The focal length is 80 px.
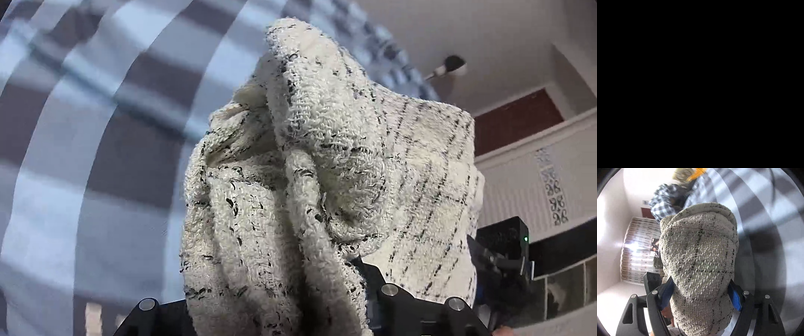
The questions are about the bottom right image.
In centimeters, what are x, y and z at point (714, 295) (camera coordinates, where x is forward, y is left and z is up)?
(9.0, -1.7, -4.9)

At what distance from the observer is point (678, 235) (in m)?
0.099

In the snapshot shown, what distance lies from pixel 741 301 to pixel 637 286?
329.0 cm

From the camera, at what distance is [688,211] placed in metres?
0.100

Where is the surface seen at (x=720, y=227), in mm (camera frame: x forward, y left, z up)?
(96, -26, 37)

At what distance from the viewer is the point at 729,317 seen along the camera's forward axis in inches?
3.97

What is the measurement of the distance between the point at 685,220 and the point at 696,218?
1.4 centimetres

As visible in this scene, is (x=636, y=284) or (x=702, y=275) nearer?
(x=702, y=275)

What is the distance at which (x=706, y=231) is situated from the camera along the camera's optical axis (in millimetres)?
98

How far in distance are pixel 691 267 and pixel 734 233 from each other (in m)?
0.077

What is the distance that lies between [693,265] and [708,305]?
5.5 centimetres

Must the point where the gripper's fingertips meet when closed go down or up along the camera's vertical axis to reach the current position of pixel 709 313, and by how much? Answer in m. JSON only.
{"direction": "down", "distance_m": 0.041}

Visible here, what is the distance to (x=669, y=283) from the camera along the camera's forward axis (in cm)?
9.1

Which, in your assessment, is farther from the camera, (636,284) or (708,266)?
(636,284)

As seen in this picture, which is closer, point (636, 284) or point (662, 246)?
point (662, 246)

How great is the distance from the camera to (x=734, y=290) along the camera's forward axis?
8.4 cm

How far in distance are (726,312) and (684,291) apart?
0.077 m

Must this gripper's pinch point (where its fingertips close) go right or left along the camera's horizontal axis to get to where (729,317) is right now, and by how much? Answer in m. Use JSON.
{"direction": "right", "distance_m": 0.048}

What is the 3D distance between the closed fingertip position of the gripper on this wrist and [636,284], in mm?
3391

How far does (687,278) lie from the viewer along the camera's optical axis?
0.093m

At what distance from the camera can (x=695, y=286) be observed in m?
0.088

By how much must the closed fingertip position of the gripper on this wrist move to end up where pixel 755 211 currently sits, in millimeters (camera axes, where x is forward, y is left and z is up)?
(7, -130, 145)

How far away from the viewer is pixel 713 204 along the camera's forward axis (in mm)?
99

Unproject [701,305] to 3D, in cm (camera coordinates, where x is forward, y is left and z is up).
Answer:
(8.7, -0.1, -6.3)
